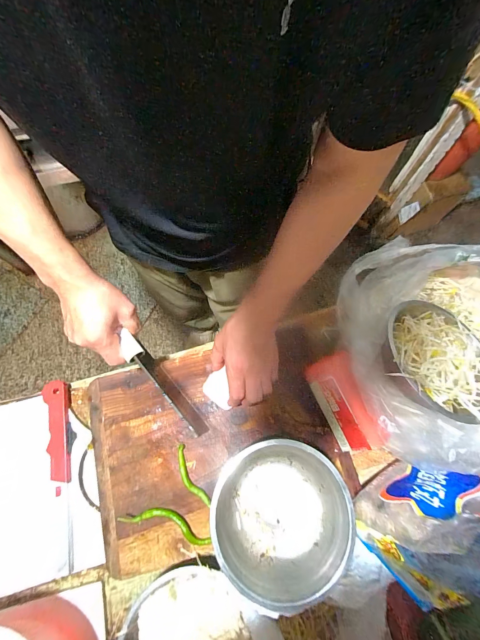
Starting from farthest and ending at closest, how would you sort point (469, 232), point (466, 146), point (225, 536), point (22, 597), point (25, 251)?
point (469, 232) > point (466, 146) > point (22, 597) > point (225, 536) > point (25, 251)

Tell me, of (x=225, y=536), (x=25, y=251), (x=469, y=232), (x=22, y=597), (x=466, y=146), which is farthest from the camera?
(x=469, y=232)

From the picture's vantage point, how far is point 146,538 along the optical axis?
0.418m

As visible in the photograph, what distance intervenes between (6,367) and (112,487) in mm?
1145

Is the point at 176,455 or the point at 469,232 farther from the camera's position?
the point at 469,232

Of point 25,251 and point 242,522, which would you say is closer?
point 25,251

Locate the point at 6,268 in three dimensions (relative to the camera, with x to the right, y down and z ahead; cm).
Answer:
(-111.6, -24.5, 135.6)

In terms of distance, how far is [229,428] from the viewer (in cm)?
47.1

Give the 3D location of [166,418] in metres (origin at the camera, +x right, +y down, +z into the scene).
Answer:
(-0.122, 0.163, 0.470)

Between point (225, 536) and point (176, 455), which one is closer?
point (225, 536)

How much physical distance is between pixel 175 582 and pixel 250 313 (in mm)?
396

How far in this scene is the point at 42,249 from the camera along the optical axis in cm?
33.0

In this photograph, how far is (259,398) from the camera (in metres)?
0.432

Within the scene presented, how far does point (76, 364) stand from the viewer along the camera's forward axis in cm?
123.9

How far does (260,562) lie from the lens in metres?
0.386

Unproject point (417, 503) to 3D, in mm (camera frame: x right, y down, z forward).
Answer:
(224, 232, 359)

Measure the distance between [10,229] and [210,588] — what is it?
52.3 cm

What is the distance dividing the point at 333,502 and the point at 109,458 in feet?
1.128

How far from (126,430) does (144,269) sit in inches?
13.45

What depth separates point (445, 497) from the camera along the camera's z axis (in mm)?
357

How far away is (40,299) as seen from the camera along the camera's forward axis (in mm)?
1323

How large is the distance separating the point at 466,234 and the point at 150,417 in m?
1.660

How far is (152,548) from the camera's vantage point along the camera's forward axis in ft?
1.364
